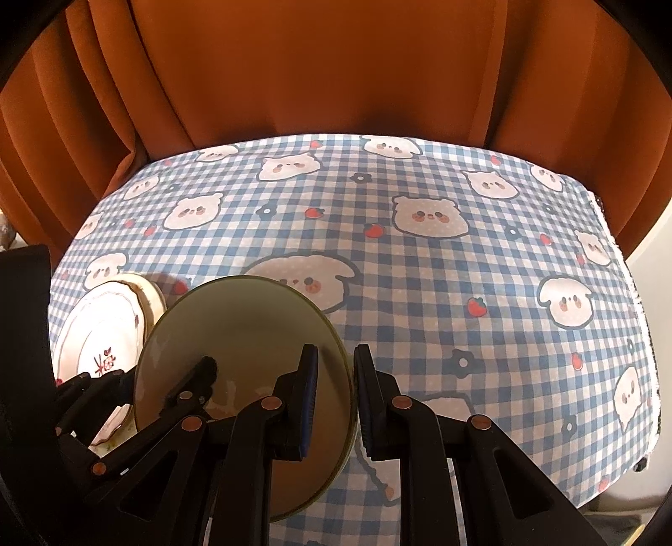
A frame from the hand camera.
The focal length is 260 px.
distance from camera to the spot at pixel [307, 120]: 15.9 inches
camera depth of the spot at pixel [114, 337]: 7.8 inches
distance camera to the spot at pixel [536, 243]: 11.0 inches
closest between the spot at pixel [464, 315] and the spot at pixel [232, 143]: the spot at pixel [464, 315]
